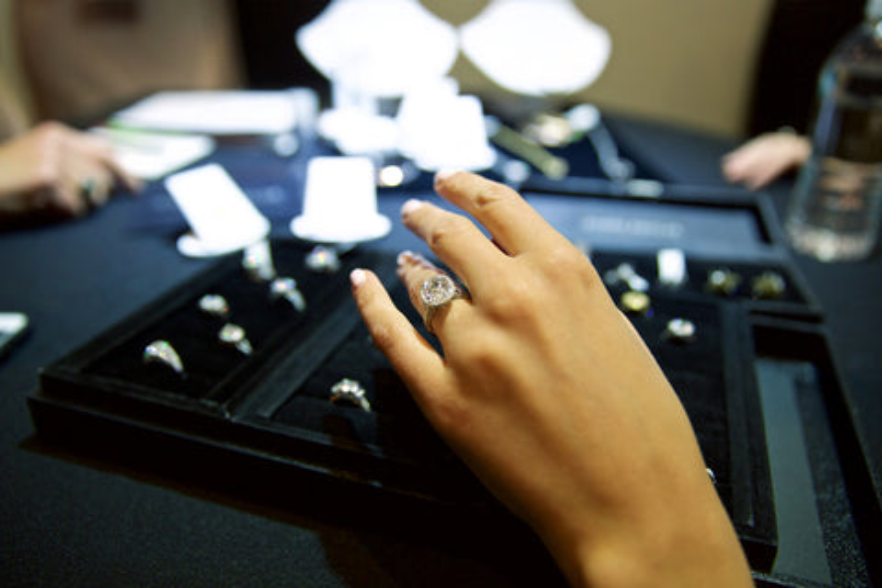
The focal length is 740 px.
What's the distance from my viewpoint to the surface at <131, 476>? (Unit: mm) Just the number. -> 357
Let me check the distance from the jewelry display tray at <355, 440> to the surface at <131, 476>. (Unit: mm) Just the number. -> 115
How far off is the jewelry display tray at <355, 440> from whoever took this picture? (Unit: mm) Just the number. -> 334
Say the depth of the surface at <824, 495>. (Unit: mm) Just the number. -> 358
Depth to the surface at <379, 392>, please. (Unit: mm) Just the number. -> 364
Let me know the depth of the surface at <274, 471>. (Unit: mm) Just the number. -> 338
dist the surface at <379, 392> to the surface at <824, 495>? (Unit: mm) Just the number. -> 220
